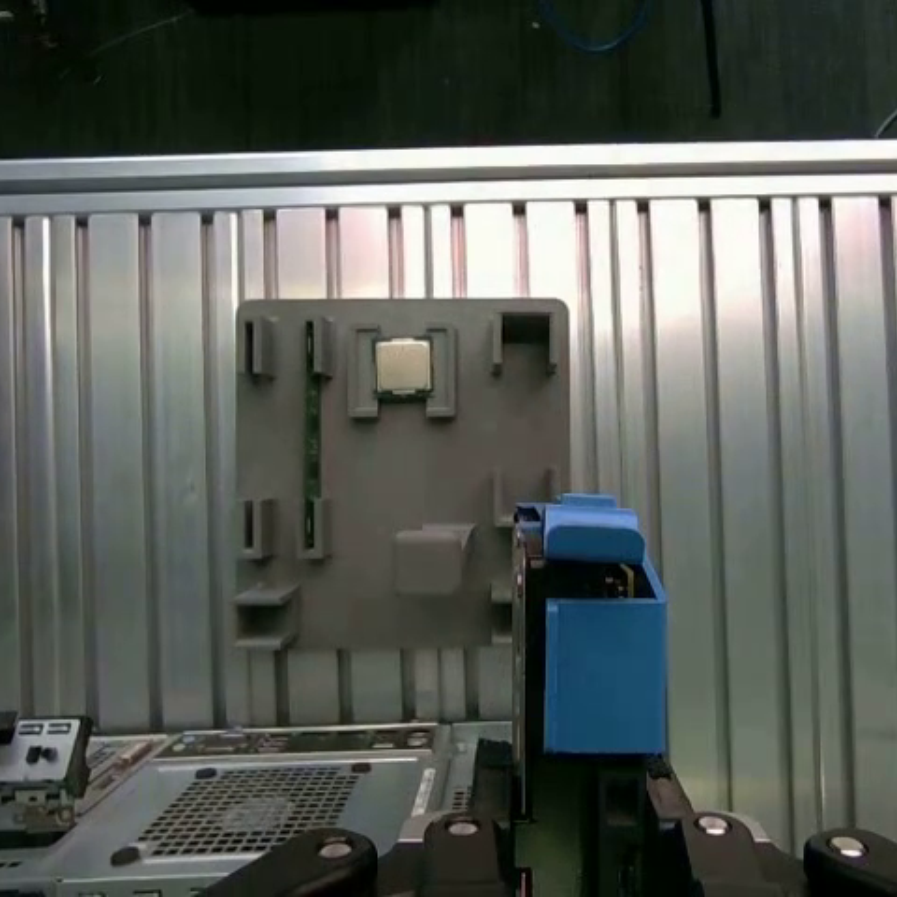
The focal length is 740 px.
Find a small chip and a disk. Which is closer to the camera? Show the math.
Small chip: at (398, 363), depth ~ 44.4 cm
Disk: at (591, 634), depth ~ 12.0 cm
Depths: 12.0 < 44.4
Answer: disk
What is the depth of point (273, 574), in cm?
45.1
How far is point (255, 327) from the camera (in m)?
0.434
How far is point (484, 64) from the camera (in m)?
1.283
